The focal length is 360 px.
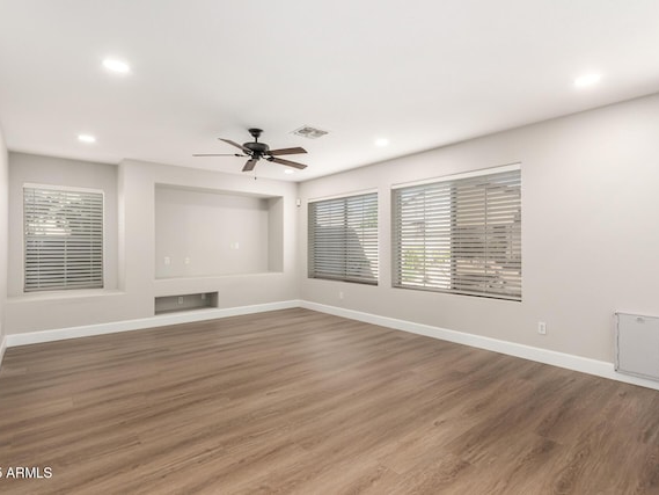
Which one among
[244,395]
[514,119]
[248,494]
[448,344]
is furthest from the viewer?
[448,344]

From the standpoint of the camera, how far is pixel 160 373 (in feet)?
12.0

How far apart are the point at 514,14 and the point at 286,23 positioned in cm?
138

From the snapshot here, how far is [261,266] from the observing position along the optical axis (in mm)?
7723

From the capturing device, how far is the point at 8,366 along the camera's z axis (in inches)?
155

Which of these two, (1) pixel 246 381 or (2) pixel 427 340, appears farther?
(2) pixel 427 340

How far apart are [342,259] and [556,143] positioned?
388cm

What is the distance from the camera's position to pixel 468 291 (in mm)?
4631

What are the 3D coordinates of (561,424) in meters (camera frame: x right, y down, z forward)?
(1.66, 1.27, 2.50)

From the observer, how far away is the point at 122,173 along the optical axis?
572cm

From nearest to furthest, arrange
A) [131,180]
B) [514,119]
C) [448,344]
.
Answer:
[514,119], [448,344], [131,180]

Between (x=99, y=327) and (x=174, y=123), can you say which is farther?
(x=99, y=327)

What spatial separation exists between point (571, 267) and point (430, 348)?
5.97ft

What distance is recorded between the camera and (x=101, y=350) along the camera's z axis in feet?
14.8

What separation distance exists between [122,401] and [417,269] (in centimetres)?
391

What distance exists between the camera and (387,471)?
80.0 inches

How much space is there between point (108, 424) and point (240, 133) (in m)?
3.19

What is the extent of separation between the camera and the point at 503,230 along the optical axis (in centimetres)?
424

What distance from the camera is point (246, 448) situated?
228cm

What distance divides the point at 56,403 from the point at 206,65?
2.96 metres

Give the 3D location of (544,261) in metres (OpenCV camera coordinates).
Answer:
(2.36, 0.15, 3.83)

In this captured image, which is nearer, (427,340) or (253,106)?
(253,106)

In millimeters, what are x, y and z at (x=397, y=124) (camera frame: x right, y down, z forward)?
(773, -1378, 3992)
